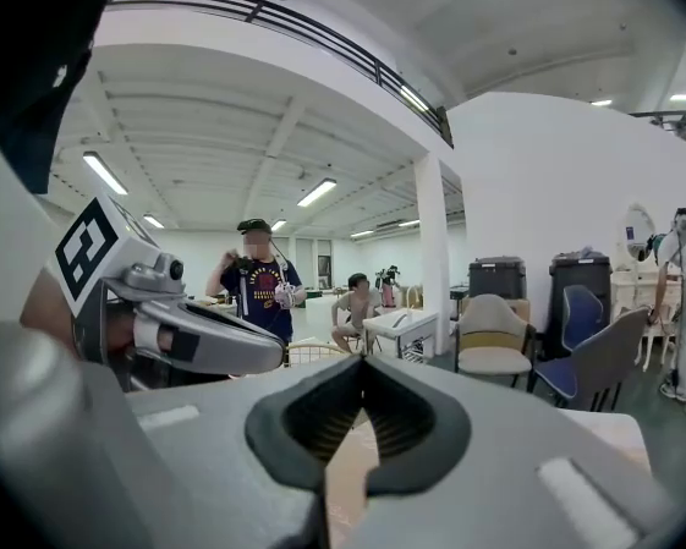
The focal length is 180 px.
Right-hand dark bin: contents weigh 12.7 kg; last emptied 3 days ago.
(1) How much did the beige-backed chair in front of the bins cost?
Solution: I can't tell the chair's price from the photo.
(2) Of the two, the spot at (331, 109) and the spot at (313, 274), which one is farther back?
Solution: The farther one is the spot at (313, 274).
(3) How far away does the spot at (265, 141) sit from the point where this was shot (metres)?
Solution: 1.78 m.
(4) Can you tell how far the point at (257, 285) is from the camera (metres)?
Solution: Approximately 1.22 m.
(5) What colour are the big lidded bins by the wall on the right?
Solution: Black or dark grey
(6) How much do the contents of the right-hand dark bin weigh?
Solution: The contents of the right-hand dark bin weigh 12.7 kg.
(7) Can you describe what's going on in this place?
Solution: This is a wide, white-walled indoor space with ceiling lights, tables, chairs and a railed upper level, seen past a gripper in the foreground. One person in a cap and dark printed T-shirt is up on their feet, while another sits further back. Large dark bins and several empty chairs are on the right.
